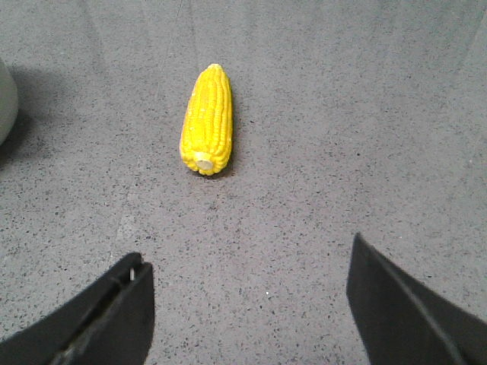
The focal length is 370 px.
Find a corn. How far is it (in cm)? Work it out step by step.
Position in the image: (205, 144)
Endpoints: (186, 116), (231, 122)
Size in the image = sqrt((231 - 186)^2 + (122 - 116)^2) = 45 px
Actual size: about 4.7 cm
Distance = focal length * actual size / size in the image = 370 * 4.7 / 45 = 38.6 cm
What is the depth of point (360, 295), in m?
0.105
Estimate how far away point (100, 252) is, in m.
0.327
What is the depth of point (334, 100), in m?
0.473
